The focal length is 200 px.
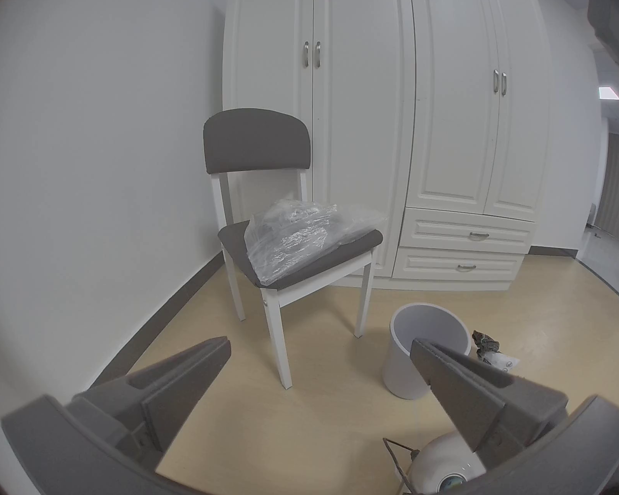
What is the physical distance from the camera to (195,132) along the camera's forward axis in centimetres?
87.1

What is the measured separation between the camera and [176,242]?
0.847 metres

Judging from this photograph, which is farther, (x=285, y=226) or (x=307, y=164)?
(x=307, y=164)

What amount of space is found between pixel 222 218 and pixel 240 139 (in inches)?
10.12

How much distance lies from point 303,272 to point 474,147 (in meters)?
0.866

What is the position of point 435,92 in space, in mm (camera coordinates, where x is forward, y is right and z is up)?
(554, 484, 600)

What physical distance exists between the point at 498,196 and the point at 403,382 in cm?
89.1

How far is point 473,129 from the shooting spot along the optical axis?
57.9 centimetres

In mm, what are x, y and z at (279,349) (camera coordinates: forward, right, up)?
(457, -74, -250)

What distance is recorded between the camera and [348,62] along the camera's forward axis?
568 millimetres

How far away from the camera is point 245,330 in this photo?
775mm

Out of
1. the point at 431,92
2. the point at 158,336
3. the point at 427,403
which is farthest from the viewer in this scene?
the point at 158,336

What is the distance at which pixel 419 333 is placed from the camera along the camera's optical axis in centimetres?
57.6

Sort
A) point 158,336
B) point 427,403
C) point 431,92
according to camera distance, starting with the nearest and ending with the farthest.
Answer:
1. point 427,403
2. point 431,92
3. point 158,336

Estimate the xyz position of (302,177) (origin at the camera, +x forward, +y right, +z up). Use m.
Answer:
(0.760, -0.030, 0.276)

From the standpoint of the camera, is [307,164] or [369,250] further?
[307,164]

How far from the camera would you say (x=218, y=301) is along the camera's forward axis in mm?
928

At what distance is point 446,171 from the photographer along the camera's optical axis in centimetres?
68.4

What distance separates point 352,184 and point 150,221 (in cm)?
85.3

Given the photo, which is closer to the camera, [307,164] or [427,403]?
[427,403]

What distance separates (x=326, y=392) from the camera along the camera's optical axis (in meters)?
0.537

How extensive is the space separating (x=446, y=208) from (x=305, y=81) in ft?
2.597

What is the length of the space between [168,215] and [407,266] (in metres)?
1.151
